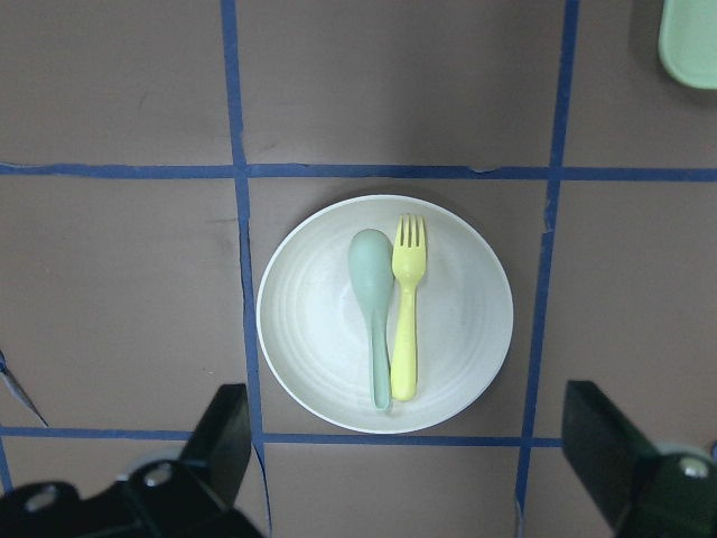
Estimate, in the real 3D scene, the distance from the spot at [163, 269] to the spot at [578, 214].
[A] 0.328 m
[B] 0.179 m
[A] 0.328 m
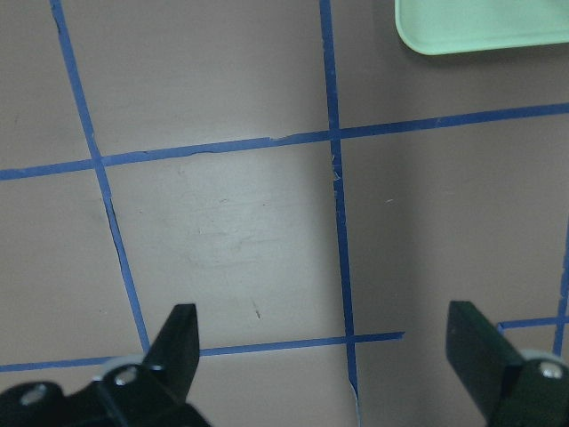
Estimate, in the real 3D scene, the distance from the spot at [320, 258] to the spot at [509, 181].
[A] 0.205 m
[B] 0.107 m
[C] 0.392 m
[A] 0.205 m
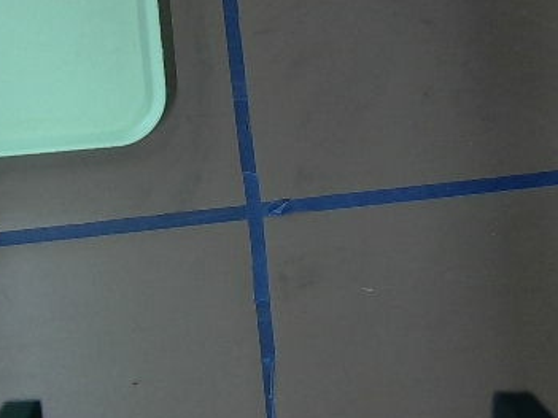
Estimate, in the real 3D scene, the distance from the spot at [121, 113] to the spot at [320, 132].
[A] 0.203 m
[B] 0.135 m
[B] 0.135 m
